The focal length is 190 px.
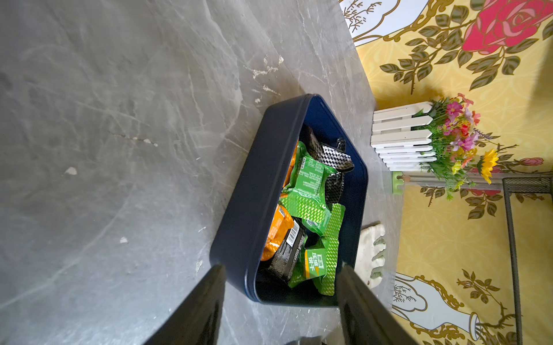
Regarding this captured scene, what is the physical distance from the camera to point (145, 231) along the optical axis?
13.8cm

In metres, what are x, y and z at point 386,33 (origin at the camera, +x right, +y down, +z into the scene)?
(0.229, -0.263, 0.404)

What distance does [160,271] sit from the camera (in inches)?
5.71

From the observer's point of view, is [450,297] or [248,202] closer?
[248,202]

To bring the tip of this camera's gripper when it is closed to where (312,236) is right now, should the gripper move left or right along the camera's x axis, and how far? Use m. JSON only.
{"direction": "right", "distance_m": 0.051}

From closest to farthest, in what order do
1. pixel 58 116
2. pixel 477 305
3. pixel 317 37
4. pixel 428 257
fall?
1. pixel 58 116
2. pixel 317 37
3. pixel 477 305
4. pixel 428 257

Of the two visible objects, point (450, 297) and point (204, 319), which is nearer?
point (204, 319)

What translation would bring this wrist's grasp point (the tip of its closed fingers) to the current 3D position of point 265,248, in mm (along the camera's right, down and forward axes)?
(-13, 29, 106)

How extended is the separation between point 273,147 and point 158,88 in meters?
0.099

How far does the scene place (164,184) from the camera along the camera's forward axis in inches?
5.80

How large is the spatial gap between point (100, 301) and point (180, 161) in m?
0.096

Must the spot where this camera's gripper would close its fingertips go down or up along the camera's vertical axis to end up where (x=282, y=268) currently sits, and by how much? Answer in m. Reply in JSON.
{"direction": "down", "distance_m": 0.056}

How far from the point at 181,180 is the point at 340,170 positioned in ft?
0.562

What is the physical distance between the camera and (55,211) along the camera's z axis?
4.23 inches

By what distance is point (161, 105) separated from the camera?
5.73 inches

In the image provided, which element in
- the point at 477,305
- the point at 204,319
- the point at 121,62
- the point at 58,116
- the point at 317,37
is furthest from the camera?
the point at 477,305

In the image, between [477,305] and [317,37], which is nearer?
[317,37]

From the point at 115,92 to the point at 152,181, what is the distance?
0.060m

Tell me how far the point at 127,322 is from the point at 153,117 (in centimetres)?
13.4

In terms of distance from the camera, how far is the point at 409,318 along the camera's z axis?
0.642 meters

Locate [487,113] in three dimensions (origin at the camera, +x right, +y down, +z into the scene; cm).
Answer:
(52.6, -12.5, 48.3)

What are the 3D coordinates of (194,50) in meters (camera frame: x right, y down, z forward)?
(-0.070, -0.093, 0.164)

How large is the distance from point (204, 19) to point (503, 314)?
93.8cm

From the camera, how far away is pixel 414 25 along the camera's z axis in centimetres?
37.8

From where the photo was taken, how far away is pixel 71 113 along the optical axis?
11.2 cm

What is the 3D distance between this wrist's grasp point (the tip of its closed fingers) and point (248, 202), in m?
0.080

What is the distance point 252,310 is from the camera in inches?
8.26
